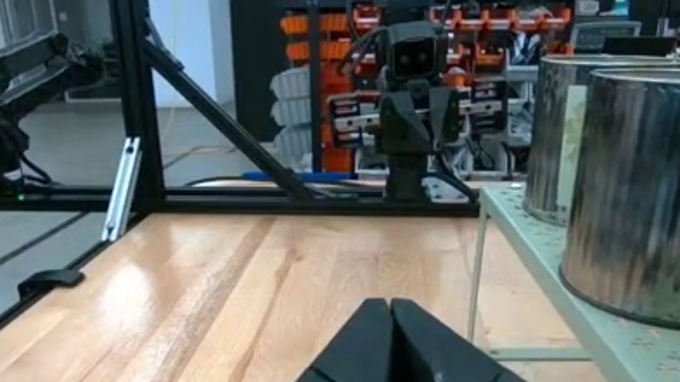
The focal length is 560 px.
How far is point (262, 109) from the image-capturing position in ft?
13.71

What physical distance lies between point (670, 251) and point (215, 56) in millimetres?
4948

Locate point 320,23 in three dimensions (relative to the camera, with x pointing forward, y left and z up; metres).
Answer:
(2.775, 0.096, 0.813)

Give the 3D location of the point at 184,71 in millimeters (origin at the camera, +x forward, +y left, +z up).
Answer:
(766, 213, 161)

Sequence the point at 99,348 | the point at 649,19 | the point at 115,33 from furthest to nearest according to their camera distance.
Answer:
the point at 649,19
the point at 115,33
the point at 99,348

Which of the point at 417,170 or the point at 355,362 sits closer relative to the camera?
the point at 355,362

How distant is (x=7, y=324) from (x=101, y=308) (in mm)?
82

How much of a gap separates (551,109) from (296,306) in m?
0.31

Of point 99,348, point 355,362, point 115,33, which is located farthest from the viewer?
point 115,33

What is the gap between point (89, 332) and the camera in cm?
48.6

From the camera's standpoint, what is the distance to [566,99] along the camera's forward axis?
12.10 inches

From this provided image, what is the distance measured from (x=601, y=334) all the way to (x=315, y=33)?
2.70 meters

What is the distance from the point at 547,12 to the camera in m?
2.22

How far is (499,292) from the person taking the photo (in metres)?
0.55

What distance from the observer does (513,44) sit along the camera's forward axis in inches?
89.37

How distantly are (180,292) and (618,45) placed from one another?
2.19 meters

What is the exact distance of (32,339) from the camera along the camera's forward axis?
47.6 cm

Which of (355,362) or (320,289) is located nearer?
(355,362)

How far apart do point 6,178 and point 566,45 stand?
2.11 m

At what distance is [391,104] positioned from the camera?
0.56 m

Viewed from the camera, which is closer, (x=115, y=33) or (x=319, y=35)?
(x=115, y=33)

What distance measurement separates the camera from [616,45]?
88.12 inches

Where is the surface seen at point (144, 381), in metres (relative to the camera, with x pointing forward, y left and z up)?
(0.419, 0.151, -0.147)
